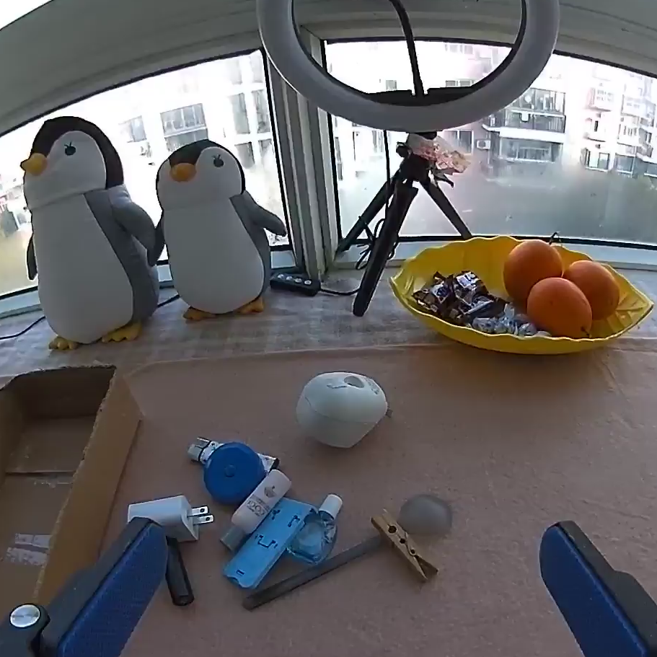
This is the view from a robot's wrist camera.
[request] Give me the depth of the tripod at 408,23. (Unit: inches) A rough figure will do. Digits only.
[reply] 12
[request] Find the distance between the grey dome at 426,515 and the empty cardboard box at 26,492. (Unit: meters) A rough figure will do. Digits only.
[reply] 0.37
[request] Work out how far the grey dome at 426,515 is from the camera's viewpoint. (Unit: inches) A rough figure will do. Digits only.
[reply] 12
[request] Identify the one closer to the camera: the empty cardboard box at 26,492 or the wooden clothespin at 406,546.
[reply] wooden clothespin
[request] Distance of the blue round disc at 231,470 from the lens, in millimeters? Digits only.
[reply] 336
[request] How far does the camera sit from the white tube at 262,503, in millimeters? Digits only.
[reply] 316
